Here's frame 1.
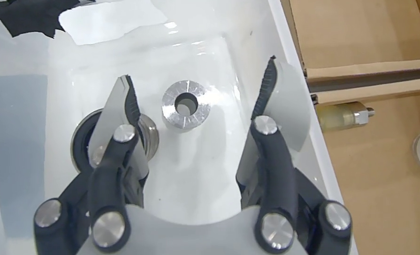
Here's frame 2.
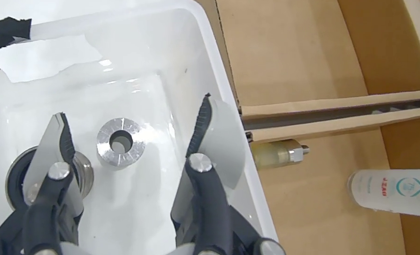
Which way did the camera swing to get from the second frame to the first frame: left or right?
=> left
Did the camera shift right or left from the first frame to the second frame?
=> right
